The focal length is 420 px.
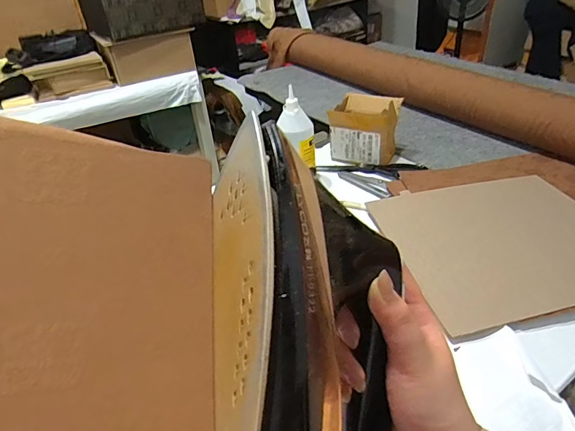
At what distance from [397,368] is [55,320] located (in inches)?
7.74

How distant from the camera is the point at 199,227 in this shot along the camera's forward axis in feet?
0.805

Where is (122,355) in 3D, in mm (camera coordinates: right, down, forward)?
(-81, 69, 209)

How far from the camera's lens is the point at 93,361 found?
20.4 cm

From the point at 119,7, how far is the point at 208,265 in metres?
1.490

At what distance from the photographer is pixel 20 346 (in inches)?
7.60

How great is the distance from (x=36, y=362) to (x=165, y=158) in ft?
0.409

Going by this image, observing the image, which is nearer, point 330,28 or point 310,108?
point 310,108

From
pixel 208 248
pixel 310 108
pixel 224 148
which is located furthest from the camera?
pixel 224 148

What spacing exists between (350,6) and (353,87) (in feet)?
5.120

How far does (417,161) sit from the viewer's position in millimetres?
911

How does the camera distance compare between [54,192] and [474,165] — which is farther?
[474,165]

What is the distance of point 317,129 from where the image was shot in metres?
1.153

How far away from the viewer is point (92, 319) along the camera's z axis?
20.8 cm

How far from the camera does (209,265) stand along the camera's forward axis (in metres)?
0.241

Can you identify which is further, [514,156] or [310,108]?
[310,108]

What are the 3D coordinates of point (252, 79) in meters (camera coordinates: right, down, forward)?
(-0.122, -0.480, 1.477)

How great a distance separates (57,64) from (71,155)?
5.229 ft

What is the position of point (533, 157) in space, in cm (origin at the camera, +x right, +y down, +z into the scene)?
(53.0, -12.5, 88.2)

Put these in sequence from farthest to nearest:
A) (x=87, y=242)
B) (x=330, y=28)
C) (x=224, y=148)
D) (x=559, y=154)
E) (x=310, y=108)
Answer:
(x=330, y=28), (x=224, y=148), (x=310, y=108), (x=559, y=154), (x=87, y=242)

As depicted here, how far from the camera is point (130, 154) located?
9.65 inches

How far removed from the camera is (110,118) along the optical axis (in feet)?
4.995

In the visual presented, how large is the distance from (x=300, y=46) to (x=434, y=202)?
969 millimetres
